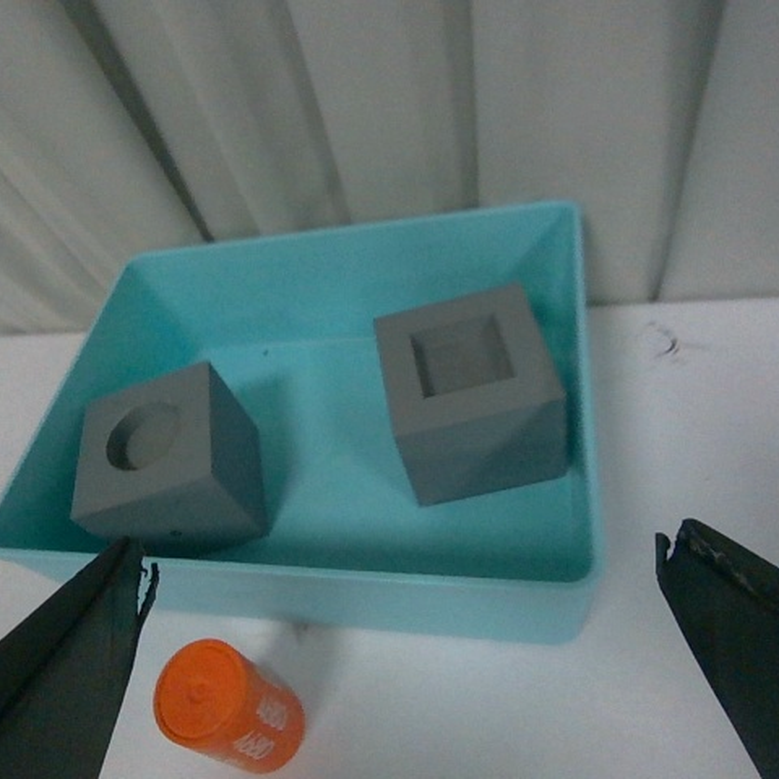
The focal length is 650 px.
Q1. On which side should I place a label so it sits over the orange cylinder seen at (221, 710), right or left?
A1. Left

Q2. After flipping this image so left swaps with right, is the orange cylinder seen at (221, 710) on the right or left?
A2. Right

